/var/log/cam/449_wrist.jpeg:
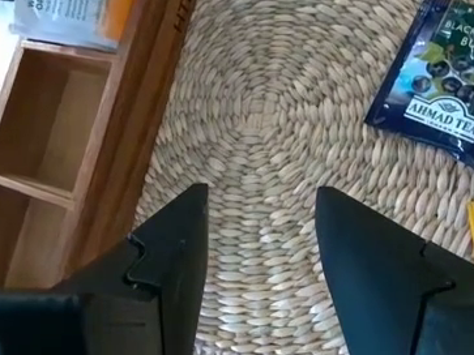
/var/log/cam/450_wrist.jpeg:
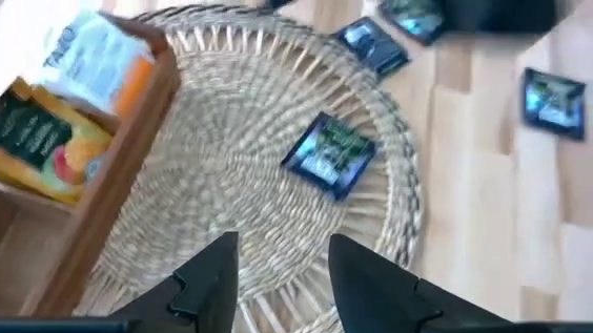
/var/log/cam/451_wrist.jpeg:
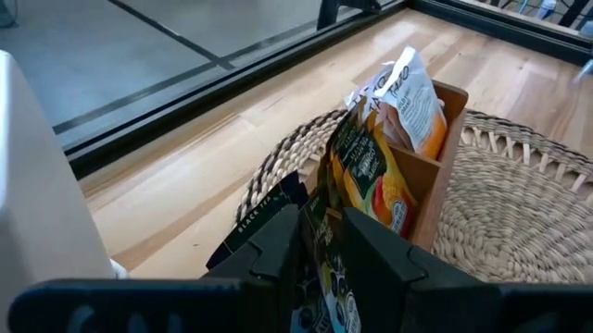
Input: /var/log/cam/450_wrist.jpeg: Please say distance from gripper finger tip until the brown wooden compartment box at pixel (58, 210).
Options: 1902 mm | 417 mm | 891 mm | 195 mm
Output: 195 mm
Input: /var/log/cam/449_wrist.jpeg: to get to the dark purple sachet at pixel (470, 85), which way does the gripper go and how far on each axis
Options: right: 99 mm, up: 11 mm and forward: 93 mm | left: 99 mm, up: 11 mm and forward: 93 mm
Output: right: 99 mm, up: 11 mm and forward: 93 mm
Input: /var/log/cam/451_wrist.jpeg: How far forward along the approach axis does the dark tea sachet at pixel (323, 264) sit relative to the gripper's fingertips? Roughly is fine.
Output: 10 mm.
